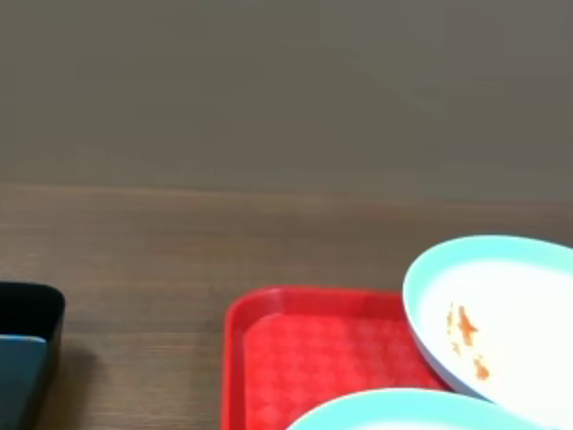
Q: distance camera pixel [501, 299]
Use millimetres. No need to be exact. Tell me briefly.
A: The camera depth at pixel [501, 299] is 453 millimetres.
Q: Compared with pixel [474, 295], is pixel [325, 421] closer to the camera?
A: yes
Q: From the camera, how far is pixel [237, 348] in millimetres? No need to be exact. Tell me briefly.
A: The camera is separated from pixel [237, 348] by 383 millimetres.
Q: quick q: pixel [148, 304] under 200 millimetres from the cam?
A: no
